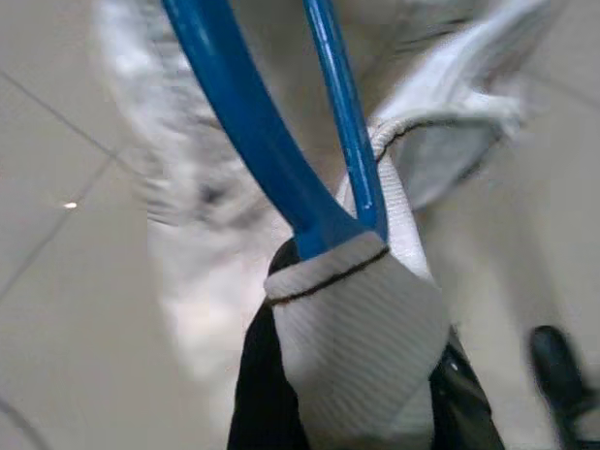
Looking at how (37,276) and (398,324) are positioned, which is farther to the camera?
(37,276)

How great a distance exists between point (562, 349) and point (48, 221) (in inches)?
38.69

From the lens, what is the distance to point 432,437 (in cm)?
6.0

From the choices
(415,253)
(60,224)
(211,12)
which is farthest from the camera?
(60,224)

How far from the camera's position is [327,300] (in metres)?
0.06

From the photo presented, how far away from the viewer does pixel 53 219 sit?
0.83m

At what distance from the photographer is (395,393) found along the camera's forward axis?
62mm

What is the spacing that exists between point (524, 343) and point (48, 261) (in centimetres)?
90.6

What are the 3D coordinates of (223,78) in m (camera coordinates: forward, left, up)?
(0.057, 0.011, 0.021)

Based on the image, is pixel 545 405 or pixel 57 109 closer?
pixel 545 405

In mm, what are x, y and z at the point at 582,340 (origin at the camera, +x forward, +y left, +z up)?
(618, -447, -184)

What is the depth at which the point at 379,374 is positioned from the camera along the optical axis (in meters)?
0.06

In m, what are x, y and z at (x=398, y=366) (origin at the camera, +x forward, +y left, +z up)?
(0.063, -0.016, -0.023)

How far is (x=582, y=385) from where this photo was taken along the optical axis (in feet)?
1.94

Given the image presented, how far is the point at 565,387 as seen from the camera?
59.1 cm

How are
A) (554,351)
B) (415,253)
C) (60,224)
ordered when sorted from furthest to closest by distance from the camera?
(60,224), (554,351), (415,253)

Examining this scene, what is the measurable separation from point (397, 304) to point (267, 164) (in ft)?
0.10

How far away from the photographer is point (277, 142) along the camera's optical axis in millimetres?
63

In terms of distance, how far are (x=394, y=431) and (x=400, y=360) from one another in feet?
0.04

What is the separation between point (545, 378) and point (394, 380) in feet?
2.25

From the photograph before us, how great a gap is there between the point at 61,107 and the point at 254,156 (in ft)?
3.29

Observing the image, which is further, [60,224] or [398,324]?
[60,224]

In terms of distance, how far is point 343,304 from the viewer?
63 millimetres
